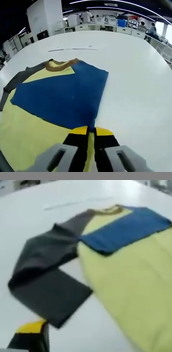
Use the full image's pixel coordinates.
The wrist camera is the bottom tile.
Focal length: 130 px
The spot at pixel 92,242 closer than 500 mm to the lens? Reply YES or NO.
YES
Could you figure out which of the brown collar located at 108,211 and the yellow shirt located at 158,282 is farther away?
The brown collar, I'd say.
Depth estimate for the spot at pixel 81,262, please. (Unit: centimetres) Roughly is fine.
Depth: 26 cm.
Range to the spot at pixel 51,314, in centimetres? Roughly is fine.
The camera is 19 cm from the spot at pixel 51,314.
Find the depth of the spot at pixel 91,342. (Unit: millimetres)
157 mm.
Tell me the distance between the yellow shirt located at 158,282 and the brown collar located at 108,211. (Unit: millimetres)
Just about 298 mm.
